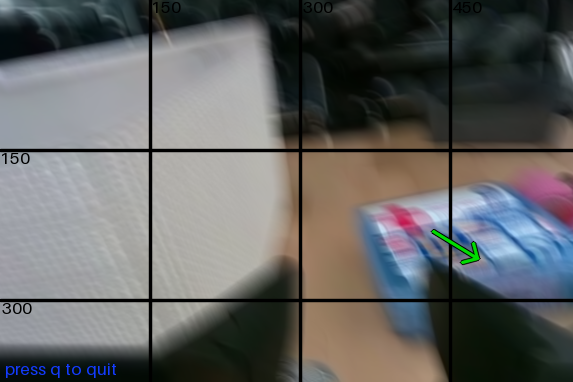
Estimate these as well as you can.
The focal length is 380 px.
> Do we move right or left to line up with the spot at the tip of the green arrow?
In the photo, the spot at the tip of the green arrow is found to the right of the gripper.
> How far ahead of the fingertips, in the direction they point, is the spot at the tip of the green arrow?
Depth-wise, along the approach, the spot at the tip of the green arrow lies in front of the fingers by 16.3 cm.
